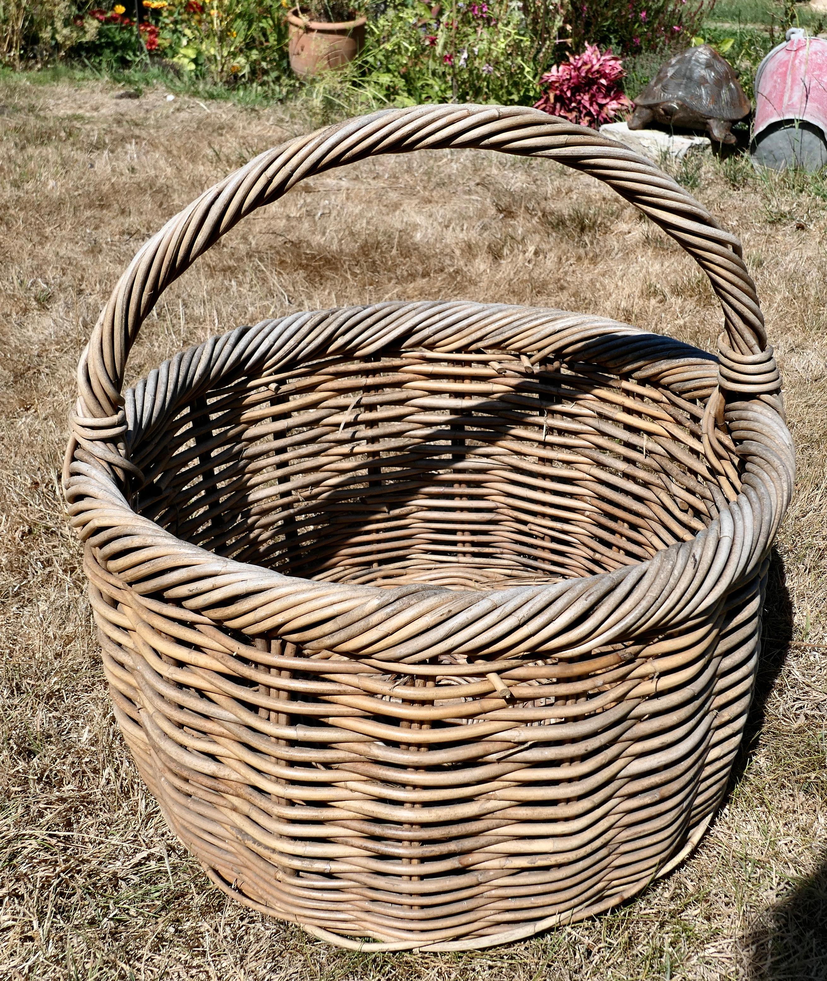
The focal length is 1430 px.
For this image, determine the depth of the woven wicker handle at x=399, y=139. A rough figure will do. -> 43 inches
